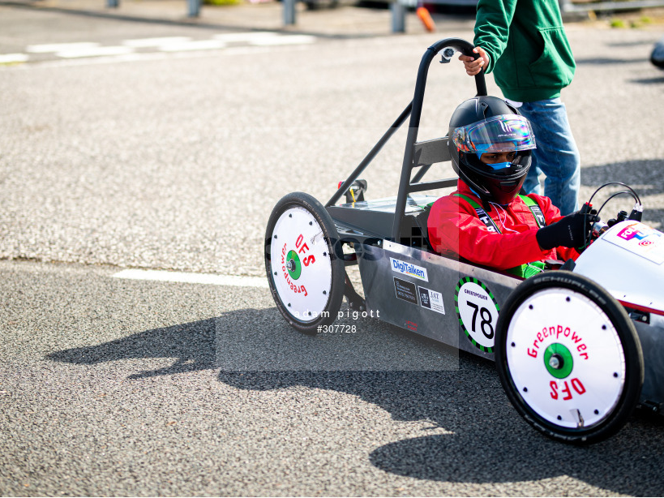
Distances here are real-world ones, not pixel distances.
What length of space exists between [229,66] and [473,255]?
9.04 m

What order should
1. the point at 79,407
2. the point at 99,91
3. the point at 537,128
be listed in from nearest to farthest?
the point at 79,407, the point at 537,128, the point at 99,91

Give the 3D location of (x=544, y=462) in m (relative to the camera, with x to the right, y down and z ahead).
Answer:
(0.77, 0.77, 2.78)

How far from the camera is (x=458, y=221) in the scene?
10.9 feet

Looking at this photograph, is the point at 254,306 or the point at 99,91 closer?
the point at 254,306

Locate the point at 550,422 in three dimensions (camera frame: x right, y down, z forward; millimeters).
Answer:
(810, 643, 2854)

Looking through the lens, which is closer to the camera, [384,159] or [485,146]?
[485,146]

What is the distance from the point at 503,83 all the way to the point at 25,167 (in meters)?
4.74

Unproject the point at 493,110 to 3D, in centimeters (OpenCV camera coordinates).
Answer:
(71, -61, 338)

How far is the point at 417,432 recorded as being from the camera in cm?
303

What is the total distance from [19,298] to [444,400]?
2580 mm

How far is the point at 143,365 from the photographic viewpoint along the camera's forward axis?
364 centimetres

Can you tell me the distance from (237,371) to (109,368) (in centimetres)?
61

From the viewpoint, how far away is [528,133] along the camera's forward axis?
11.1 ft

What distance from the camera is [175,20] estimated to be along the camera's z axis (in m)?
16.6

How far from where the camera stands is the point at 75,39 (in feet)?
46.4

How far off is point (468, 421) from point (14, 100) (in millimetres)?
8277

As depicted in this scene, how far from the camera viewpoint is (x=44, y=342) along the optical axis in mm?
3881

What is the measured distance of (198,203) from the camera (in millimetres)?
6164

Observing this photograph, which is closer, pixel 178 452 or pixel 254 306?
pixel 178 452

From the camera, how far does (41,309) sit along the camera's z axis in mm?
4292

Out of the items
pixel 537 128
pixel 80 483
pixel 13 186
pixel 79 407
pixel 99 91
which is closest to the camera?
pixel 80 483

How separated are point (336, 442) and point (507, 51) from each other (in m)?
2.33
